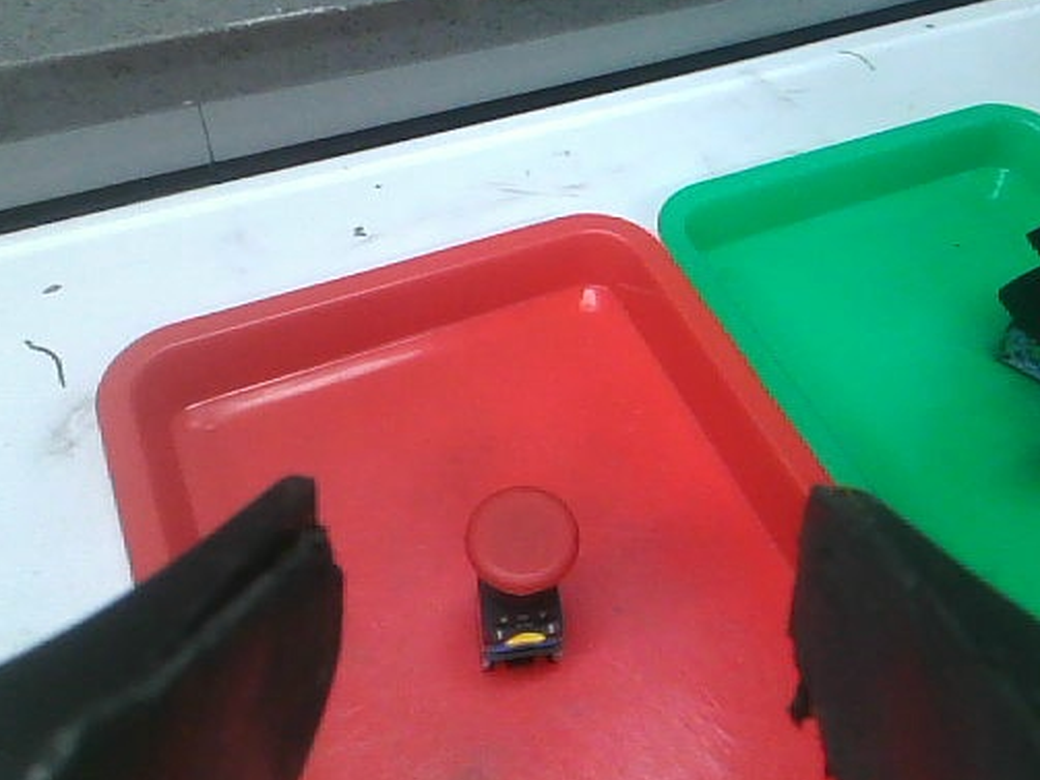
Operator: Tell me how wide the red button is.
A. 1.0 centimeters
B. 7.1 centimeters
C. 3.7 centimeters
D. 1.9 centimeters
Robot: C. 3.7 centimeters
